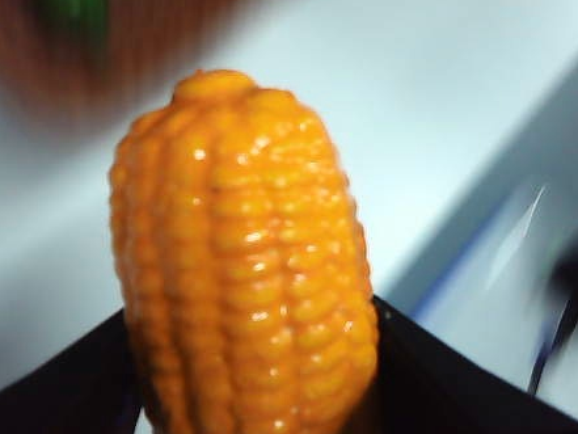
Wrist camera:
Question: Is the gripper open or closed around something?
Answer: The gripper's black fingers appear to be closed around an object.

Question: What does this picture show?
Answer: A shiny orange-yellow toy-like ear of corn is seen up close between black gripper fingers, with a blurry pale surface and a reddish-brown shape behind it.

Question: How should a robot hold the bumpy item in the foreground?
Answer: Firmly but gently, by its sides.

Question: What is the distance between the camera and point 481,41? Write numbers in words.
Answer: Fifty-one centimetres.

